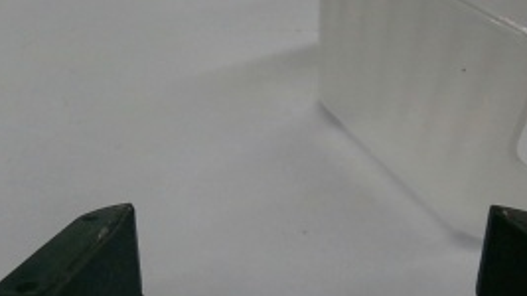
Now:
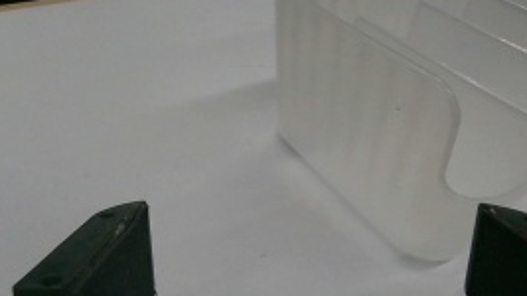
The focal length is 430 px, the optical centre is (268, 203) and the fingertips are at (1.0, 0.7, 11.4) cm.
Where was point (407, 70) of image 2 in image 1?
[479, 23]
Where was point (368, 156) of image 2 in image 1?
[422, 125]
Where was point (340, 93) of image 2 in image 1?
[393, 55]
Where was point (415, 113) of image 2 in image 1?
[485, 74]
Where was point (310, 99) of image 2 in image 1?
[358, 63]
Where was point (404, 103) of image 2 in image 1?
[472, 63]
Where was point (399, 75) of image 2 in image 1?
[468, 30]
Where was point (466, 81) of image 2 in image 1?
out of view
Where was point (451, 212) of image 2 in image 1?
[519, 187]
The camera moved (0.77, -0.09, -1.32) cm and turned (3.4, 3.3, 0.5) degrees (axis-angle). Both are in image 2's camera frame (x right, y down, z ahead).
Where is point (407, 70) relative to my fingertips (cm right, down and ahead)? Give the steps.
In image 1: (479, 23)
Lens distortion: small
Corrected for the turn = (479, 23) rotated by (-3.4, -3.3, -0.5) degrees = (443, 55)
Parallax in x = 443 - 407 = 36 px
Pixels from centre = 443 - 268 = 175 px
Depth = (focal length * move right - pixels from centre * move ahead) / parallax = (430 * 0.77 - 175 * (-1.32)) / 36 = (331.1 - (-231)) / 36 = 562.1 / 36 = 15.6 cm
Right of the camera = (x - centre x) * depth / focal length = (407 - 268) * 15.6 / 430 = 5.0 cm
Down from the camera = (y - centre y) * depth / focal length = (70 - 203) * 15.6 / 430 = -4.8 cm
Offset = (right, down, depth) - fingertips = (5.0, -4.8, 15.6) - (1.0, 0.7, 11.4) = (4.0, -5.5, 4.2) cm
Between the fingers? no
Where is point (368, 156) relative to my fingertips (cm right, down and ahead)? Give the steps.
In image 1: (422, 125)
Lens distortion: small
Corrected for the turn = (422, 125) rotated by (-3.4, -3.3, -0.5) degrees = (393, 151)
Parallax in x = 393 - 368 = 25 px
Pixels from centre = 393 - 268 = 125 px
Depth = (focal length * move right - pixels from centre * move ahead) / parallax = (430 * 0.77 - 125 * (-1.32)) / 25 = (331.1 - (-165)) / 25 = 496.1 / 25 = 19.8 cm
Right of the camera = (x - centre x) * depth / focal length = (368 - 268) * 19.8 / 430 = 4.6 cm
Down from the camera = (y - centre y) * depth / focal length = (156 - 203) * 19.8 / 430 = -2.2 cm
Offset = (right, down, depth) - fingertips = (4.6, -2.2, 19.8) - (1.0, 0.7, 11.4) = (3.6, -2.9, 8.4) cm
Between the fingers? no
